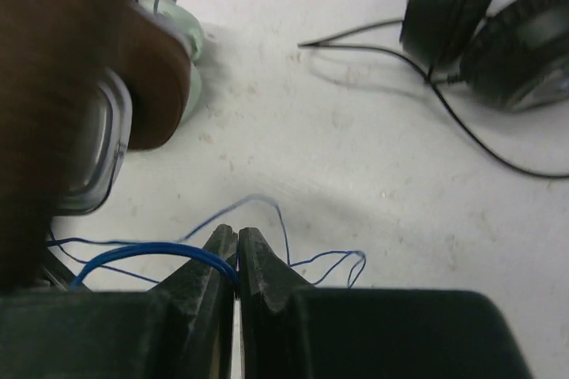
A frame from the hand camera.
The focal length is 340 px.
Measured sideways from the fingers, the position of the black headphones at column 519, row 66 is 18.5 centimetres right.
The approach-axis offset between the TCP and the black headphones at column 519, row 66 is 12.3 centimetres.
